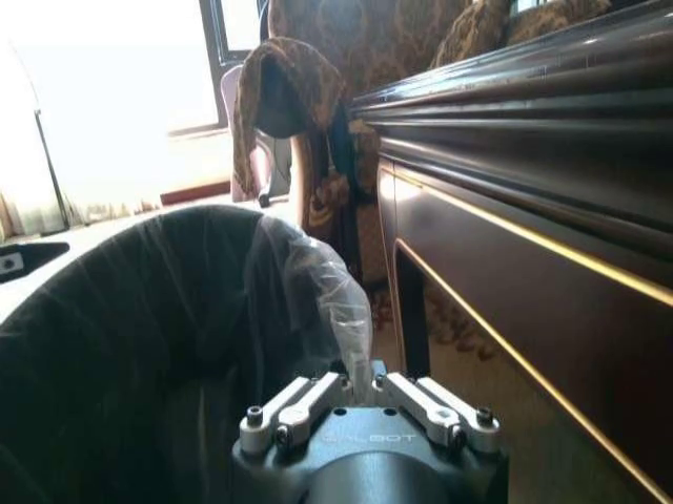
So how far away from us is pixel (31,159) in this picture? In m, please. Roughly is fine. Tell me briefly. Looking through the camera, pixel (31,159) is about 3.04 m away.
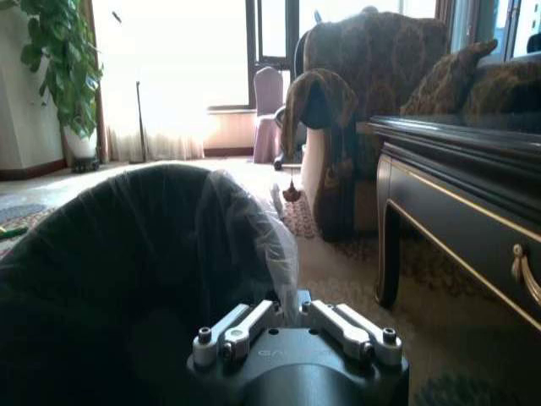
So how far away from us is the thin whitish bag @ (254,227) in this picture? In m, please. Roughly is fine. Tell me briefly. Looking through the camera, the thin whitish bag @ (254,227) is about 0.22 m away.
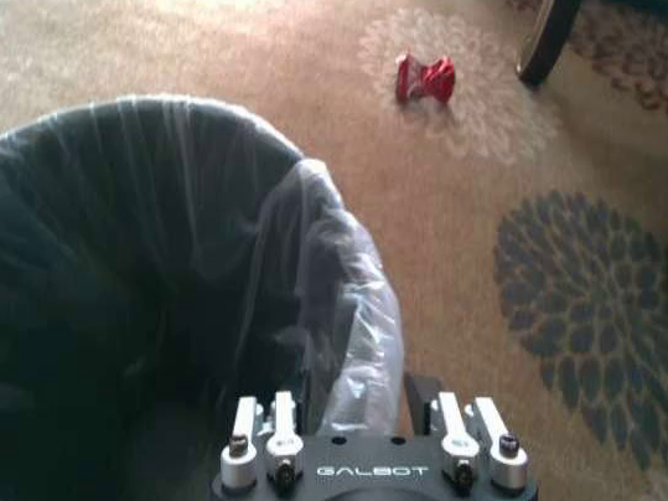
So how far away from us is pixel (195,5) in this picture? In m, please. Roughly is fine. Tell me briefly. Looking through the camera, pixel (195,5) is about 0.85 m away.
